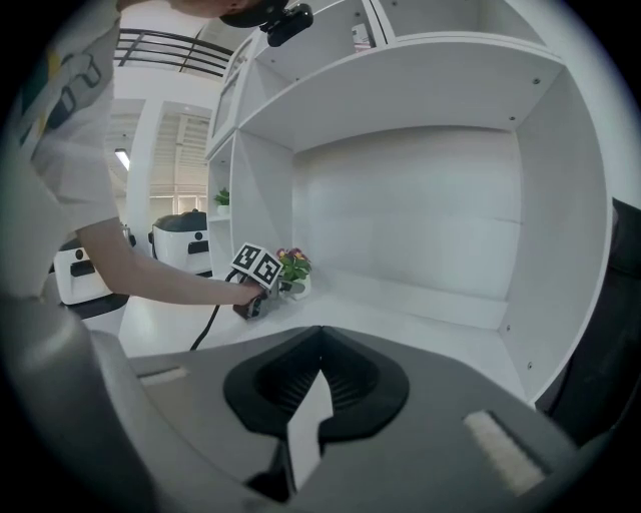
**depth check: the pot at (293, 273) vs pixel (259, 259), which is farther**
pot at (293, 273)

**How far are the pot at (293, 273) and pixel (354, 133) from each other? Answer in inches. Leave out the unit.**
17.3

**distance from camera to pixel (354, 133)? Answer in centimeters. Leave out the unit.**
37.0

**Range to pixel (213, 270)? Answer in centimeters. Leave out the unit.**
57.0

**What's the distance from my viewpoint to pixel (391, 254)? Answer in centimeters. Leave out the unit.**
41.7

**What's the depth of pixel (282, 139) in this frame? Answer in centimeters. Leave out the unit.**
40.9

